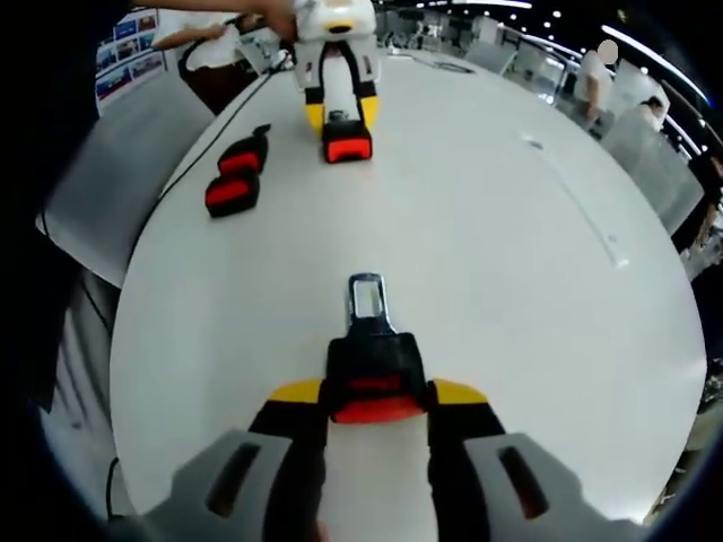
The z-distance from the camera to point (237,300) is 6.1 inches.
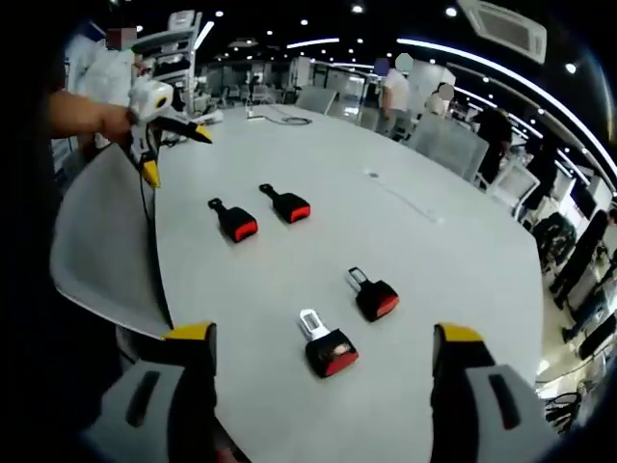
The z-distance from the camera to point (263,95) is 154.3 inches.
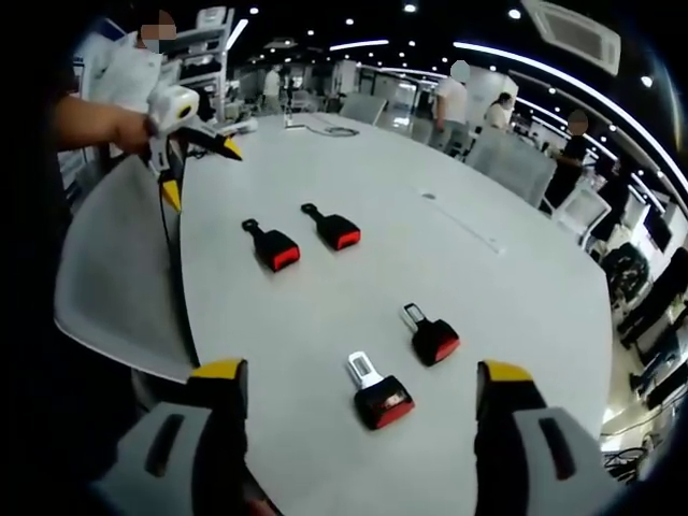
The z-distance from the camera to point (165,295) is 10.2 inches.
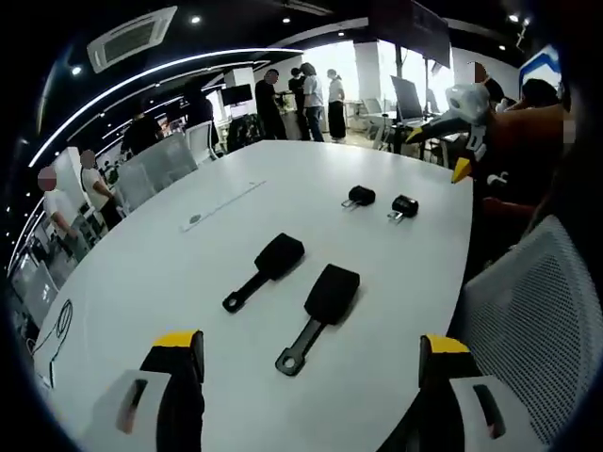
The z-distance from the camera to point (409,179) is 19.9 inches.
